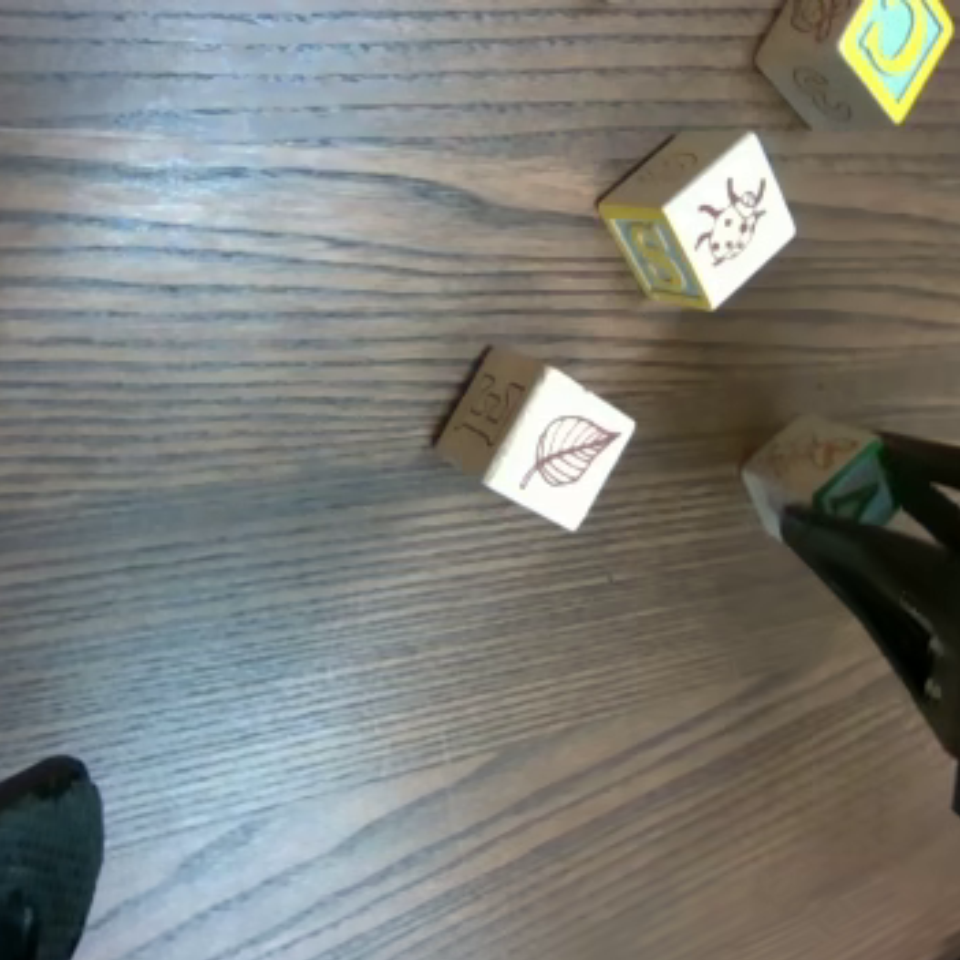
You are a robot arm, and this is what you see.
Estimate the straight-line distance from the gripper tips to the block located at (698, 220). 0.149 m in a straight line.
